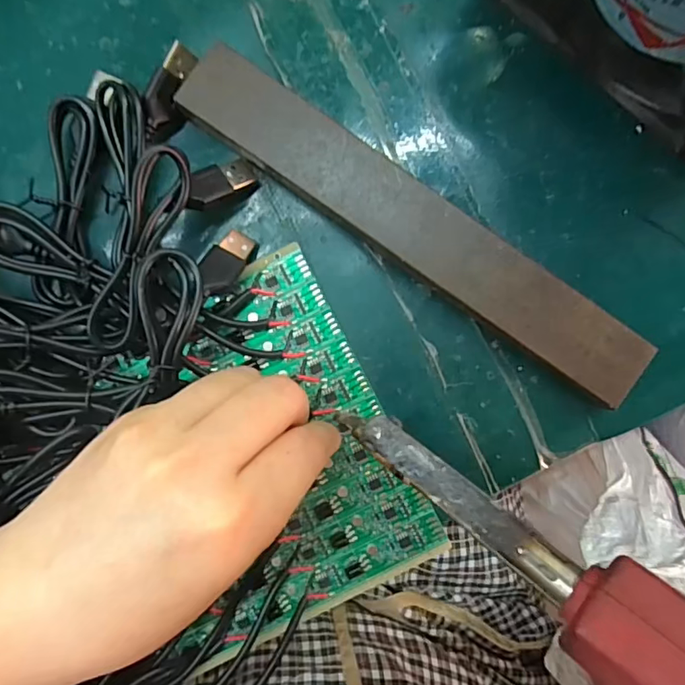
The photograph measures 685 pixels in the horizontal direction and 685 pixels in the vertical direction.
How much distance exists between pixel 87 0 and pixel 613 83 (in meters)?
0.221

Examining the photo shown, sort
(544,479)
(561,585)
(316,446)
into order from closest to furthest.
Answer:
(561,585)
(316,446)
(544,479)

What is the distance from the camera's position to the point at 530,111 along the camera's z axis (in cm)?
21.4

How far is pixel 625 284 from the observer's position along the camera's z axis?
21.5 cm

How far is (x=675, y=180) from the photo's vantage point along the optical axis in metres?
0.213

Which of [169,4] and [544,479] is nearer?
[169,4]

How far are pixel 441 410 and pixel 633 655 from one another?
0.348ft

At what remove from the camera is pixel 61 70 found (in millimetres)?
217

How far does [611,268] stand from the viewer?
0.216 metres

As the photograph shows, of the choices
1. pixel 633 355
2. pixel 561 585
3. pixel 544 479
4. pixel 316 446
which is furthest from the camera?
pixel 544 479

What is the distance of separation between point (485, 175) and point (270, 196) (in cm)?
9.0

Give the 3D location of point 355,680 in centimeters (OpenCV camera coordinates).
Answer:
(0.7, 17.7, 26.9)

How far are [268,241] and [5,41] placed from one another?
141 millimetres

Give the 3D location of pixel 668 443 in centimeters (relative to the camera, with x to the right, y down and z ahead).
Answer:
(44.8, 13.8, 70.7)

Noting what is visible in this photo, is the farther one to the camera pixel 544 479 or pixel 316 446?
pixel 544 479

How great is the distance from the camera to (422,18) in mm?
214

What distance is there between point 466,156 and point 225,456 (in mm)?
155

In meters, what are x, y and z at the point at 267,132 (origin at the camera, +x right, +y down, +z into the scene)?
(-0.029, -0.082, 0.201)

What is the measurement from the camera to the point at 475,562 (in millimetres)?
334

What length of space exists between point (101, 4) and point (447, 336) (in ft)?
0.662

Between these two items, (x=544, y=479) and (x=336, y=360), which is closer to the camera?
(x=336, y=360)

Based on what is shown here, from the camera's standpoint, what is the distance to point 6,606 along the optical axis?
0.471 feet

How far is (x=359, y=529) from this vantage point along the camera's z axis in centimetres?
21.4
